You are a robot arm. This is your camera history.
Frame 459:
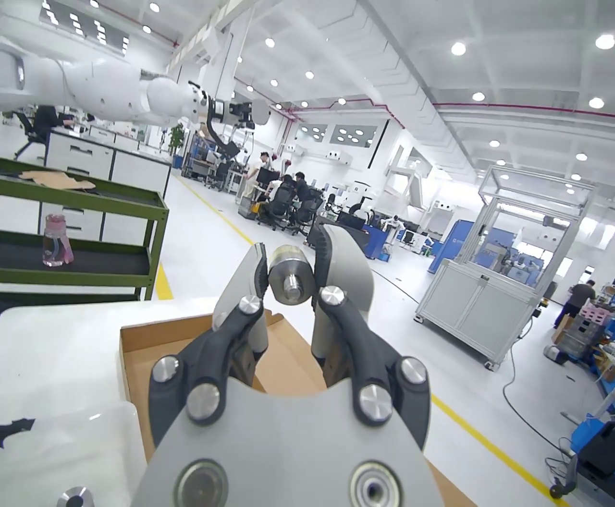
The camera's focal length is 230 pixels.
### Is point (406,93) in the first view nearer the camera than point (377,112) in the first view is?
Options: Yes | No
Yes

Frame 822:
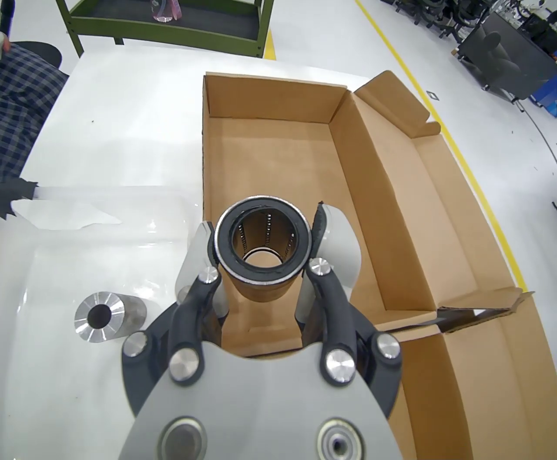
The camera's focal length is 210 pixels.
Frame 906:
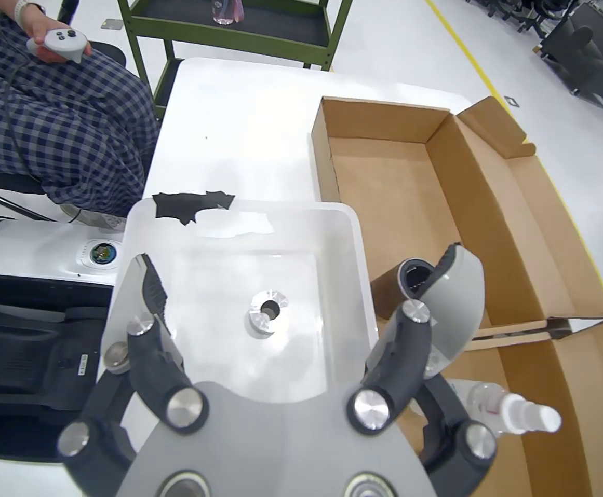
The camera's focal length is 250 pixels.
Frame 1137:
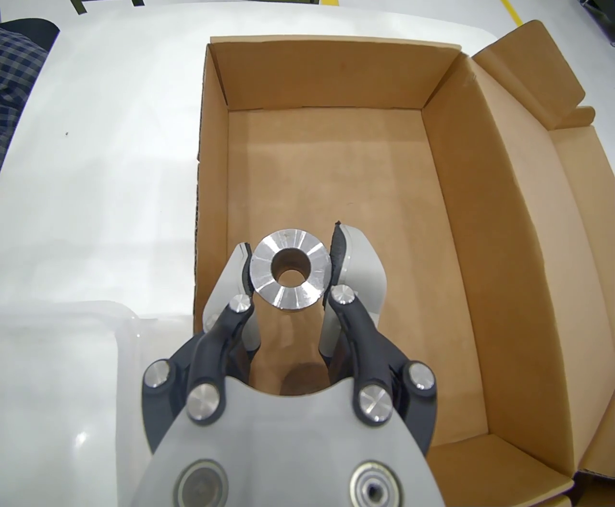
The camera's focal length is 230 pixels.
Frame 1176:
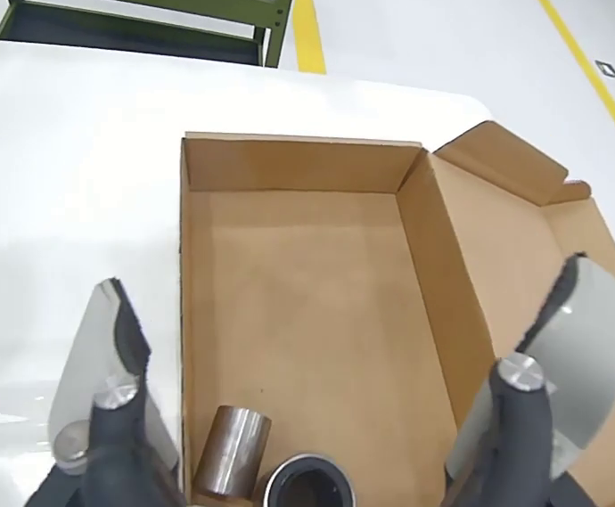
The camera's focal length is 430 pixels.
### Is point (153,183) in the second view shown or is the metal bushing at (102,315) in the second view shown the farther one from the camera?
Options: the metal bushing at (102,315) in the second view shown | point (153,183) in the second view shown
point (153,183) in the second view shown

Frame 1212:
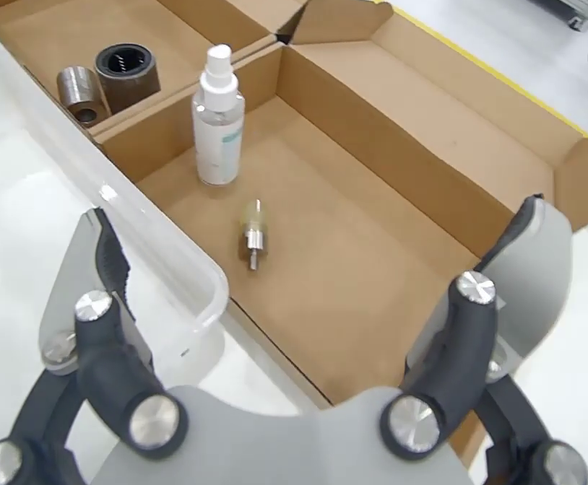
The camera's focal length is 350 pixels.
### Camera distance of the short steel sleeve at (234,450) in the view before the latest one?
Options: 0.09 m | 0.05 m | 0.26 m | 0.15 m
0.26 m

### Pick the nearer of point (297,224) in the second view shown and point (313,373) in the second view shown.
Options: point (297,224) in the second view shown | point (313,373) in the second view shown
point (313,373) in the second view shown

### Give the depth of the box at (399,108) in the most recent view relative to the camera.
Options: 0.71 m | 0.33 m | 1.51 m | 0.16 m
0.33 m

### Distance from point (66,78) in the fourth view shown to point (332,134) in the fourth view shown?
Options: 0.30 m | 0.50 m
0.30 m

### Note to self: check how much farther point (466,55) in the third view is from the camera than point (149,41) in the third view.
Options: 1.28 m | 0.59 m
0.59 m

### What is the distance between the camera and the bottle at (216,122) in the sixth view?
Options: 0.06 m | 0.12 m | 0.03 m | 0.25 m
0.25 m

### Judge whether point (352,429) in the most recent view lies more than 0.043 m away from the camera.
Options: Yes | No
Yes

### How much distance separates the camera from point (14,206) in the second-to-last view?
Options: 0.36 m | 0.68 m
0.36 m

